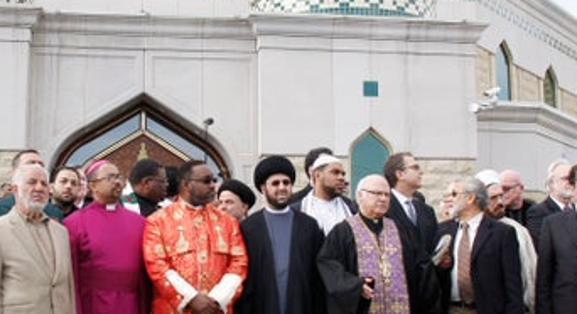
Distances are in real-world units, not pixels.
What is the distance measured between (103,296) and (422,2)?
10093mm

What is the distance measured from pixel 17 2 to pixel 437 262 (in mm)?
9435

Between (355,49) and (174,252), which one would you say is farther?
(355,49)

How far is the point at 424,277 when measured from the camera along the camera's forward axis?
520 cm

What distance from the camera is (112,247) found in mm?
4901

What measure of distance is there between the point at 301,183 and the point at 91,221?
22.7 ft

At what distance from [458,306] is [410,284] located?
32 cm

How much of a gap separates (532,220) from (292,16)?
21.6ft

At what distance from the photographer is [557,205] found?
6.55 meters

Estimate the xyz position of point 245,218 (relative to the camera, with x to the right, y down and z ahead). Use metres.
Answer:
(-0.24, 0.35, 5.42)

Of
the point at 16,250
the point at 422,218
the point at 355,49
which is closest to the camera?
the point at 16,250

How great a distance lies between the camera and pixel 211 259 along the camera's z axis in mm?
4935

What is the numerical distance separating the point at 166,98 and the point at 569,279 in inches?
310

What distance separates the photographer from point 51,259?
4644 millimetres

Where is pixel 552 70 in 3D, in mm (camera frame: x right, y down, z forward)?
(5796, -1910, 21803)

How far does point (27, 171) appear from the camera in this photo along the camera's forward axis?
184 inches

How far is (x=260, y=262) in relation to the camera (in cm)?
512

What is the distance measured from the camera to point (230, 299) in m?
4.84

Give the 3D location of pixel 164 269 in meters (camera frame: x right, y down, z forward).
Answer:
(-0.63, 0.57, 4.84)

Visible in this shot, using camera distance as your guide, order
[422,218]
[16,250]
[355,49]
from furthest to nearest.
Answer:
[355,49] > [422,218] > [16,250]

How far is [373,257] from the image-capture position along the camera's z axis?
515 centimetres

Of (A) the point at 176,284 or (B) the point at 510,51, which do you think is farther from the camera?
(B) the point at 510,51

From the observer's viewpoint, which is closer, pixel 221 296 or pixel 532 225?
pixel 221 296
